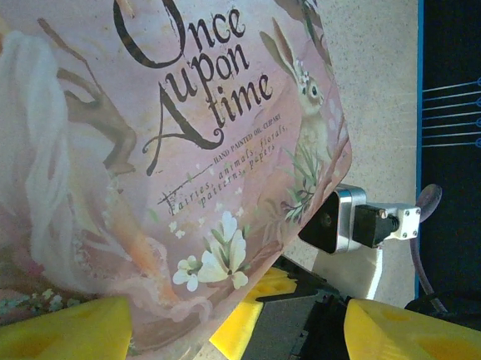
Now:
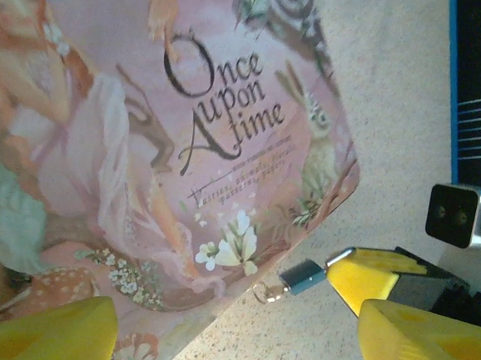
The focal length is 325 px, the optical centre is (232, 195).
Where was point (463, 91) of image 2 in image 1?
[426, 78]
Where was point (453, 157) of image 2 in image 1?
[418, 145]
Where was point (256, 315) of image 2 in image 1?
hidden
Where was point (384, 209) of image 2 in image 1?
hidden
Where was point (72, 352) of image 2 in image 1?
on the gripper
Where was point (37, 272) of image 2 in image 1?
out of view
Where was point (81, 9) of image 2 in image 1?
out of view
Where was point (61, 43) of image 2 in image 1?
out of view
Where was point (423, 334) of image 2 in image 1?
on the gripper
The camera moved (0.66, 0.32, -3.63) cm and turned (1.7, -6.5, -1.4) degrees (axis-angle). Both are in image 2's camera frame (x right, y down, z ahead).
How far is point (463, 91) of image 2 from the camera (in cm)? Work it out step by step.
In image 1: (426, 78)
Lens distortion: small
With the camera's turn undone = (426, 78) rotated by (-1.7, 6.5, 1.4) degrees = (480, 85)
Parallax in x = 480 − 463 = 17 px
Pixels from centre = 480 − 232 = 248 px
Depth = (focal length × move right − pixels from centre × move ahead) ÷ parallax = (325 × 0.66 − 248 × (-3.63)) ÷ 17 = (214.5 − (-900.24)) ÷ 17 = 1114.74 ÷ 17 = 65.6 cm
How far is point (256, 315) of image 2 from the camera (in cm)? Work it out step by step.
In image 1: hidden, so can't triangulate
Depth ≈ 28.4 cm
